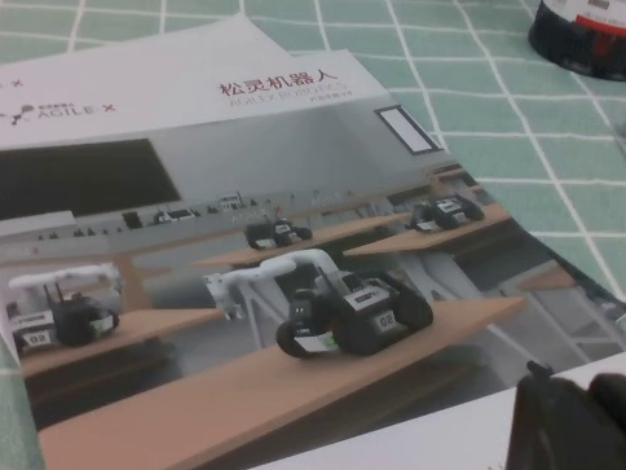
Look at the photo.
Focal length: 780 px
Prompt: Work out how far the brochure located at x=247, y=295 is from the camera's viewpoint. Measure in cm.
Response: 32.5 centimeters

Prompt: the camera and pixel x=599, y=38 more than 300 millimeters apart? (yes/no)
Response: Yes

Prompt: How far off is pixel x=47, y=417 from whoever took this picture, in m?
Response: 0.268 meters

